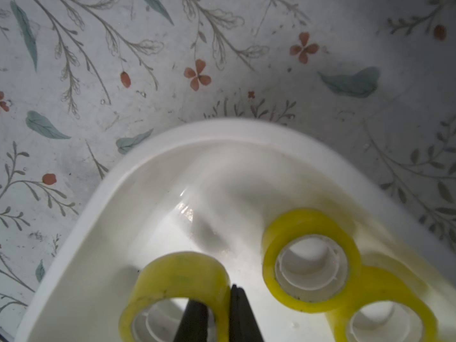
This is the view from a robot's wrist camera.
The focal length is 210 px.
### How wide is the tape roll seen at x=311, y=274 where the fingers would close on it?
~5cm

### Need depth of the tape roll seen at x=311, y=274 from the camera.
~12cm

